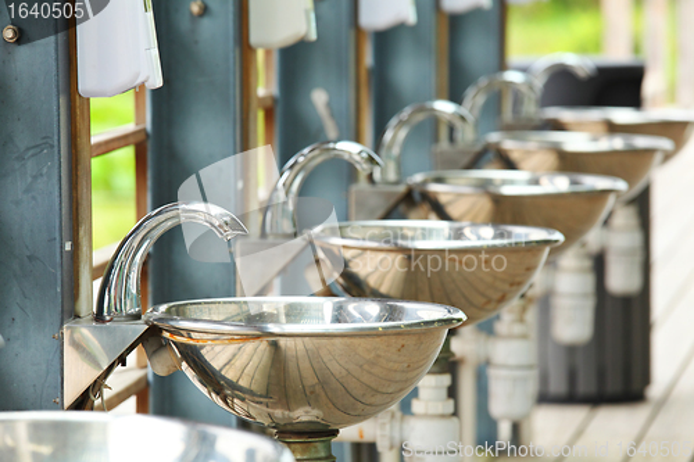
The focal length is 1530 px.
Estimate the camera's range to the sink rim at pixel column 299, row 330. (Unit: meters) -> About 1.73 metres.
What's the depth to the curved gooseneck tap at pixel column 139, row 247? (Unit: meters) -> About 1.84 metres.
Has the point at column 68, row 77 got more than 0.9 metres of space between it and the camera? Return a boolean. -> True
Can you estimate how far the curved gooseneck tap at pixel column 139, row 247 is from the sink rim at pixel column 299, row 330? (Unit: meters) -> About 0.25 metres.
